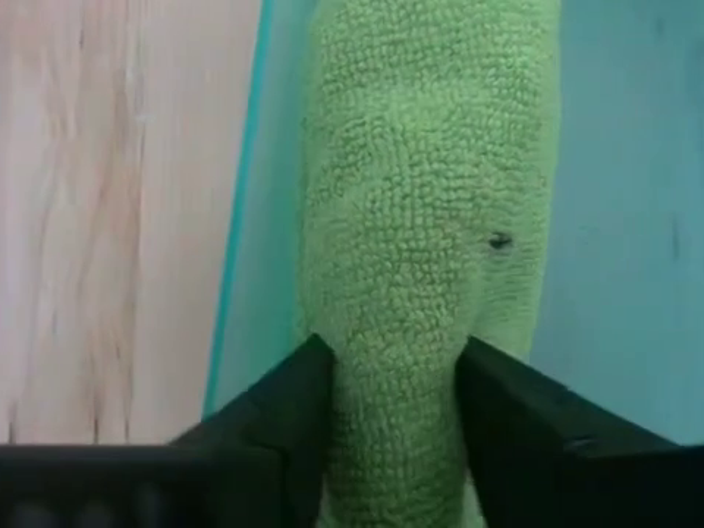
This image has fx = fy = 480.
1. Taking depth into account, what's the distance between the surface at (649, 273) and the surface at (565, 323), in inches?
~1.2 inches.
2. how far is the surface at (321, 386) from the surface at (424, 352) in real life
Answer in inches.
~0.8 inches.
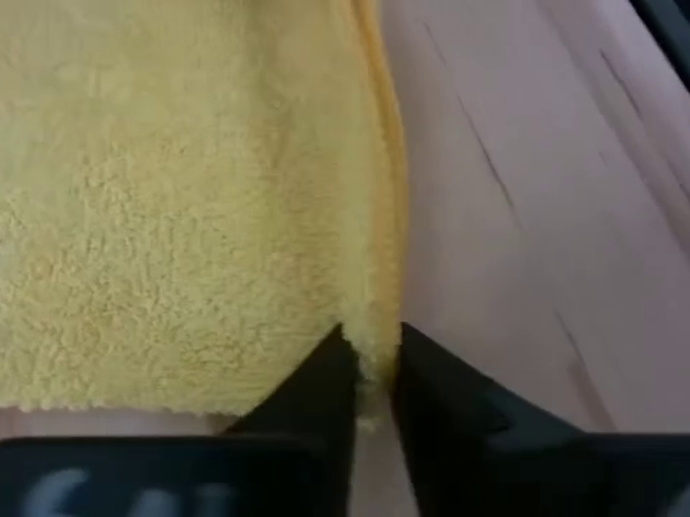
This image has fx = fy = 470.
3. Taking depth into account, what's the distance between the surface at (155, 168) and the surface at (580, 266), in inches?
~4.2 inches.
4. how far is the surface at (329, 117) from the surface at (42, 343) in real life
Answer in inches.
~3.6 inches.
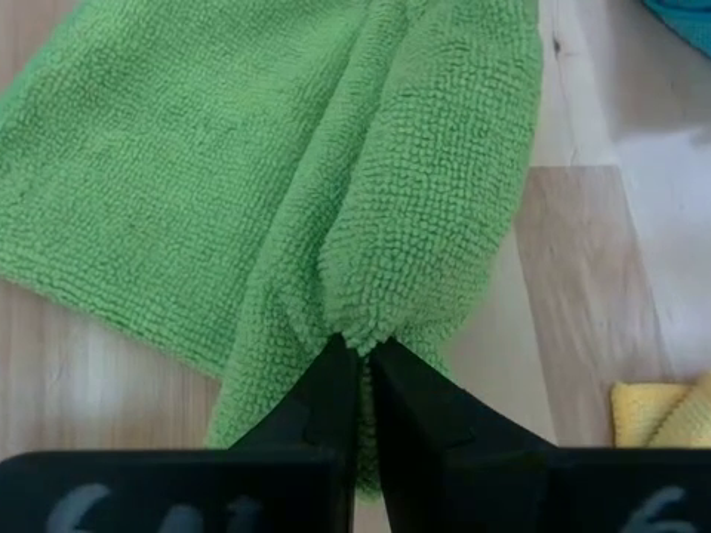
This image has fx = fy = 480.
5. Taking depth into account, what's the distance between the surface at (439, 179) and the surface at (274, 282), in inches?
~1.7 inches.
6. how far is the surface at (335, 271) from the surface at (18, 71) in real life
Answer in inches.
~4.5 inches.
